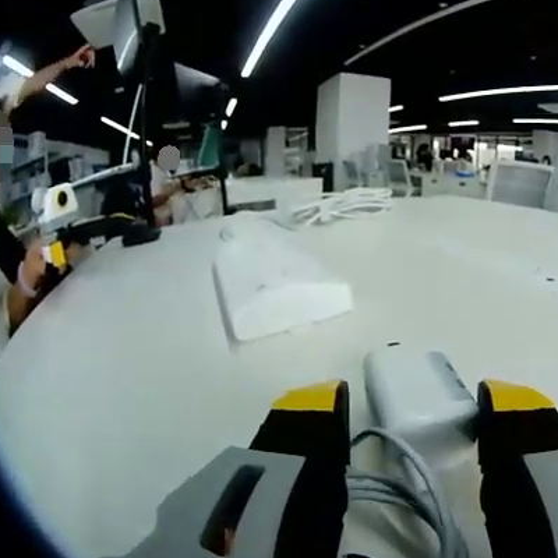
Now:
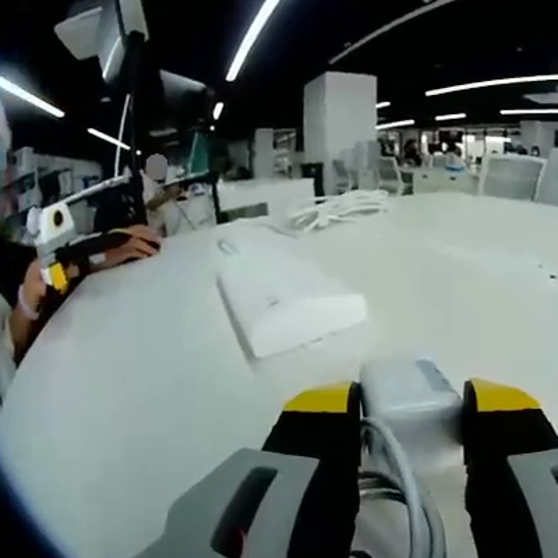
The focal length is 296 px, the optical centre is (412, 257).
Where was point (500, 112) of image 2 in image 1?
[512, 120]
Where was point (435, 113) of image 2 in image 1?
[448, 119]
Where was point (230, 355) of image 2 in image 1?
[214, 337]
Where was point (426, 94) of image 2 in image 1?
[439, 99]
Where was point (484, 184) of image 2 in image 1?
[492, 190]
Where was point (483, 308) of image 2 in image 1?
[477, 307]
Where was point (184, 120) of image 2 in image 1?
[197, 114]
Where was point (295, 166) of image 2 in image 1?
[305, 165]
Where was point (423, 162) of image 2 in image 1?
[434, 167]
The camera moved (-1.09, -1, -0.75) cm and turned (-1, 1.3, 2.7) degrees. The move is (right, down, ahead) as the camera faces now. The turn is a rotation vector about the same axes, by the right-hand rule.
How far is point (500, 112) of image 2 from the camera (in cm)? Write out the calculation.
Same point in image 1: (512, 120)
Lens distortion: too large to triangulate
Estimated depth ~ 457.6 cm
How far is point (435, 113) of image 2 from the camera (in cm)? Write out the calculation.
Same point in image 1: (448, 119)
Lens distortion: too large to triangulate
Estimated depth ~ 478.8 cm
